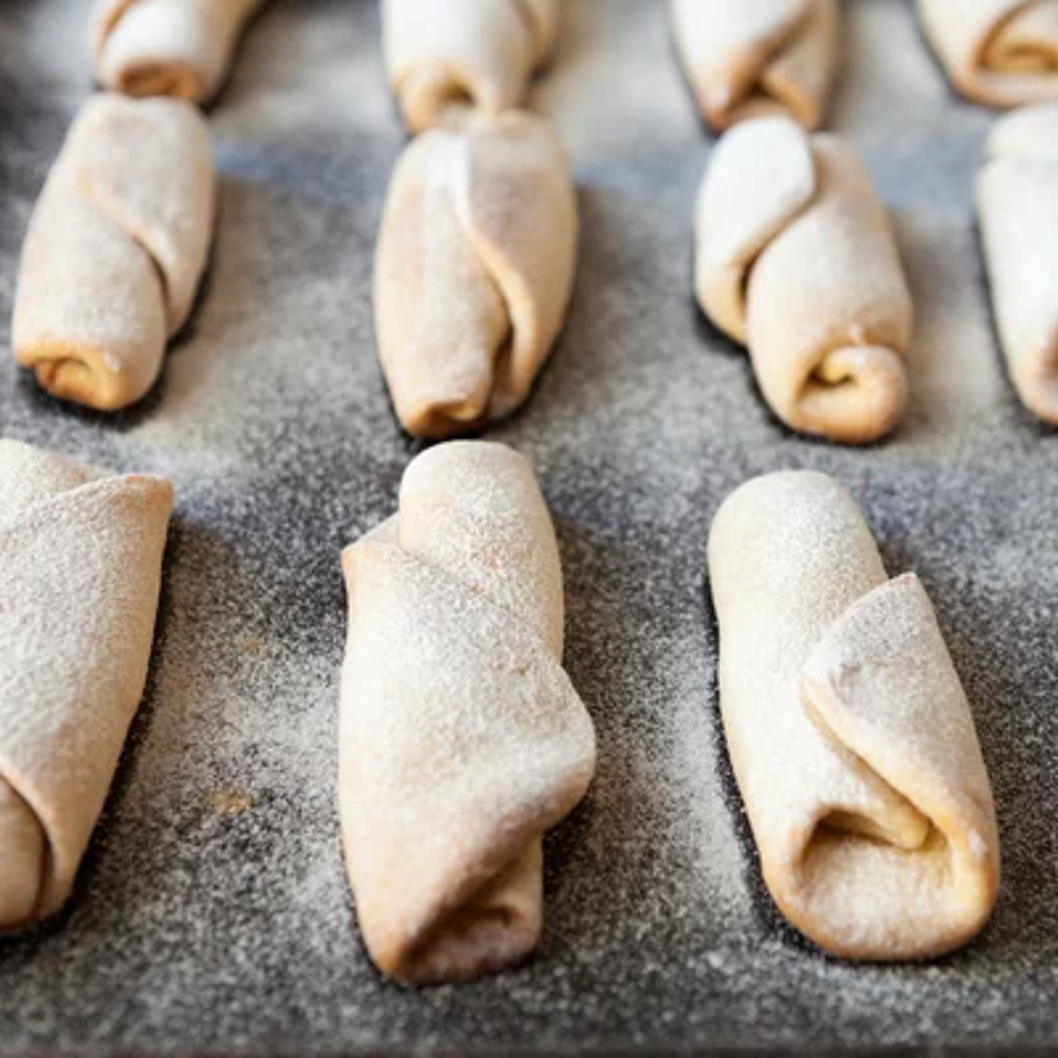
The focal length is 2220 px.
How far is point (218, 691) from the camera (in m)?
0.379
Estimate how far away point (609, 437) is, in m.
0.428
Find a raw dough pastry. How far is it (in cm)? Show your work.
Position in the image: (456, 718)
Edge pixels: (445, 977), (472, 443)
Size in the image = sqrt((472 - 445)^2 + (977 - 443)^2) = 535 px
Physical size: about 8.5 cm
Depth = focal length * physical size / size in the image = 2220 * 8.5 / 535 = 35.3 cm
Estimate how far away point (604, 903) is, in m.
0.353
